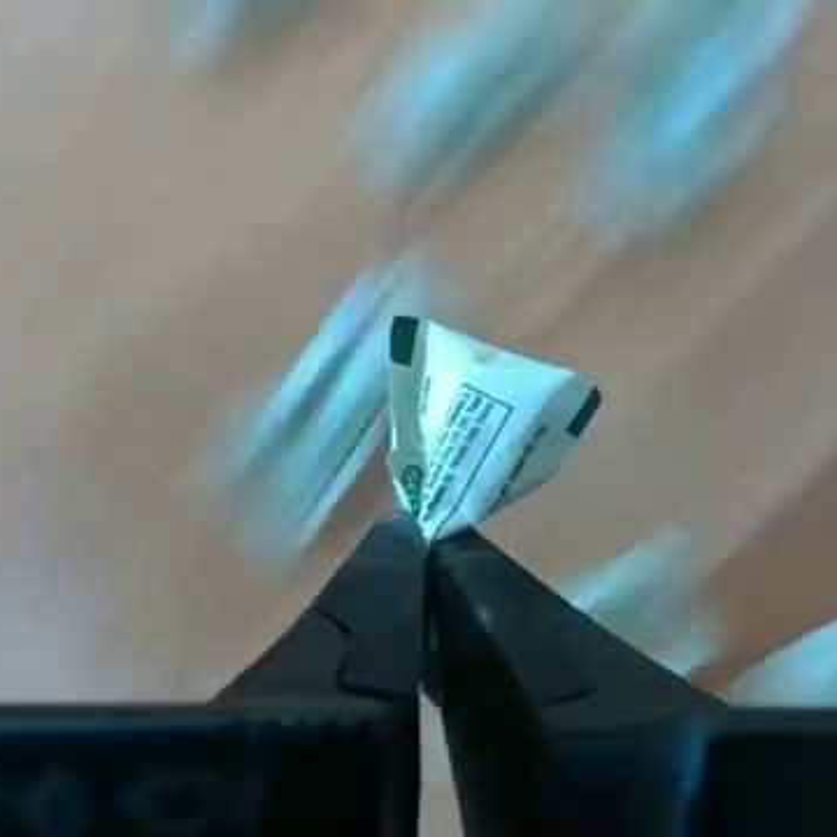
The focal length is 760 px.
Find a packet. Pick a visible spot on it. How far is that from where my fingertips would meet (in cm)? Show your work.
Where the fingertips would meet: at (431, 557), depth ≈ 11.0 cm
Packet: at (491, 408), depth ≈ 10.3 cm
Forward = object depth - fingertip depth = 10.3 - 11.0 = -0.7 cm
Right of the fingertips ≈ 0.8 cm
Down from the fingertips ≈ -2.1 cm
Distance = sqrt(forward^2 + right^2 + down^2) = sqrt((-0.7)^2 + 0.8^2 + (-2.1)^2) = 2.4 cm
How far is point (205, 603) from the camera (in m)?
0.172
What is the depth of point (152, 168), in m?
0.183
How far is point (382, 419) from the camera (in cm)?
18.1
